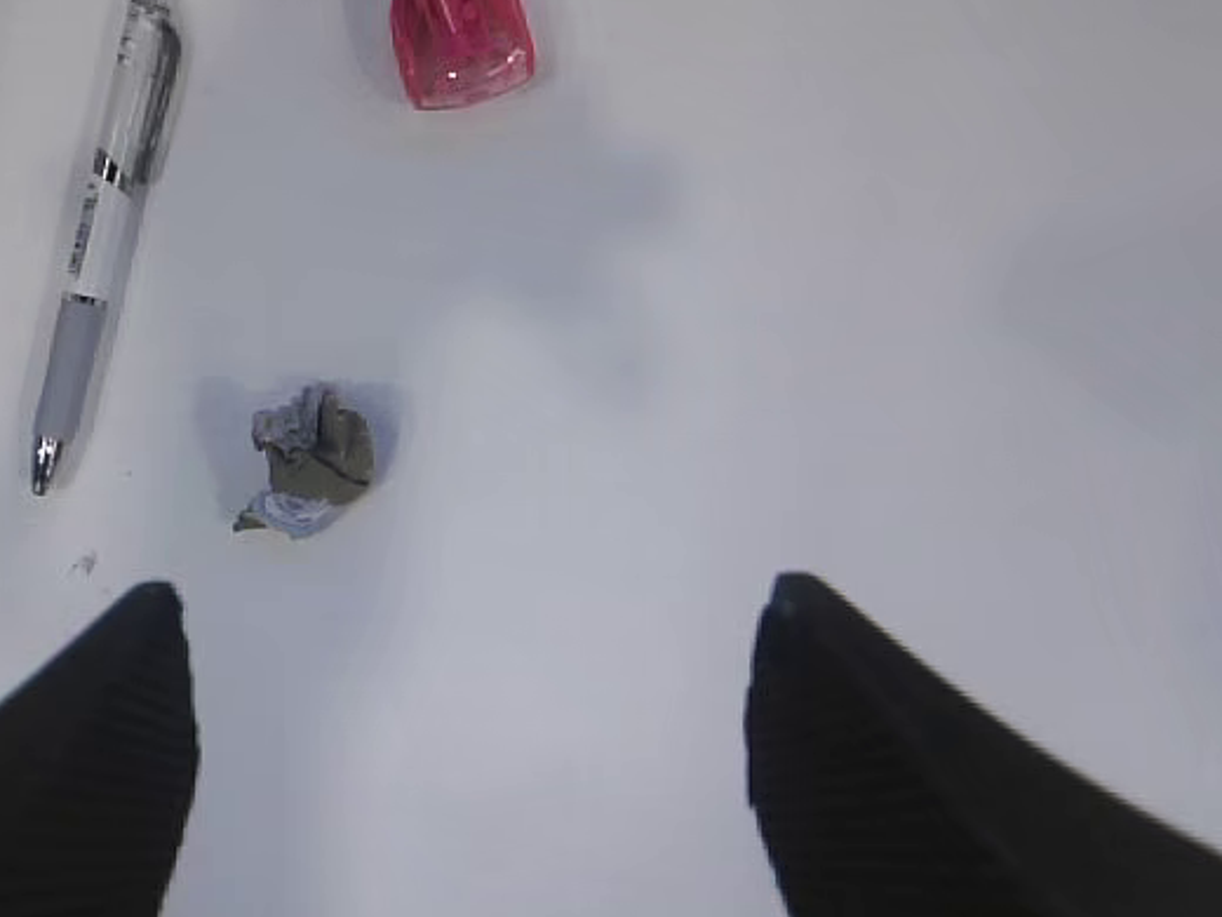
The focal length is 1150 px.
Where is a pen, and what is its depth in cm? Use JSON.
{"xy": [149, 50], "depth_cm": 32.0}
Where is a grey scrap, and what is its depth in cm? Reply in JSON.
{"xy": [316, 438], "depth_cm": 30.6}
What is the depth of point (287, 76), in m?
0.33
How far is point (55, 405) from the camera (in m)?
0.32
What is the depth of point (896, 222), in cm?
32.8
